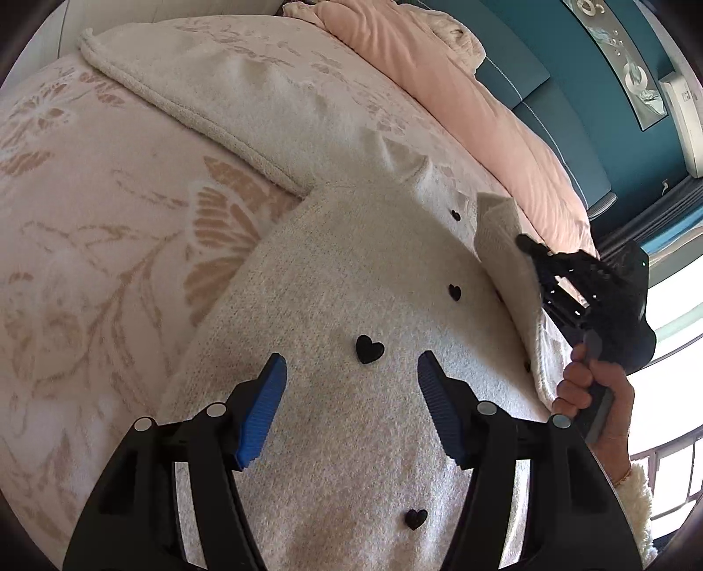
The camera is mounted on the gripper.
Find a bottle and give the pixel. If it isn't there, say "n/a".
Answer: n/a
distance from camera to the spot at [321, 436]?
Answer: roughly 13.3 cm
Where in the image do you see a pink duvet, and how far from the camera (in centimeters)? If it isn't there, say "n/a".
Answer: [462, 96], 53.4 cm
